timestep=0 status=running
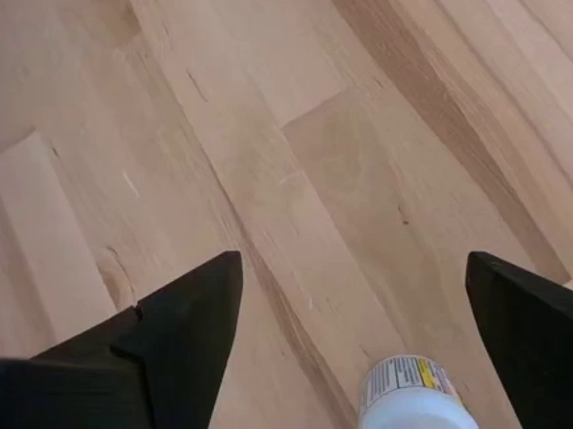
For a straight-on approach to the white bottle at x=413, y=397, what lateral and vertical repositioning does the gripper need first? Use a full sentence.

In the wrist camera view, aligning the jaws with the white bottle at x=413, y=397 takes a move of 0.025 meters to the right and 0.076 meters down.

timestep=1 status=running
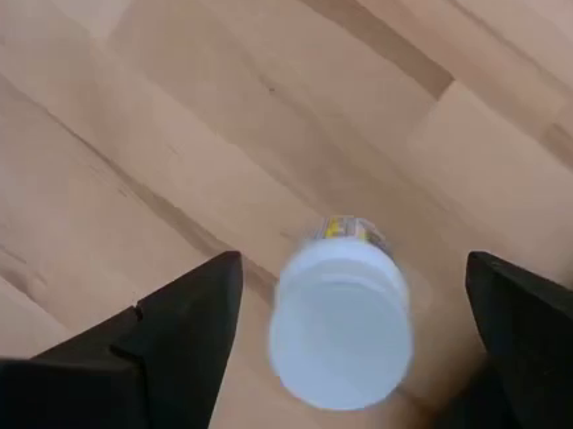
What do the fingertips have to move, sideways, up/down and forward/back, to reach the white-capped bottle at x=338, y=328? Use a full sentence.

Reaching the white-capped bottle at x=338, y=328 means the fingers travel 0.005 meters to the left, 0.030 meters down and 0.014 meters forward.

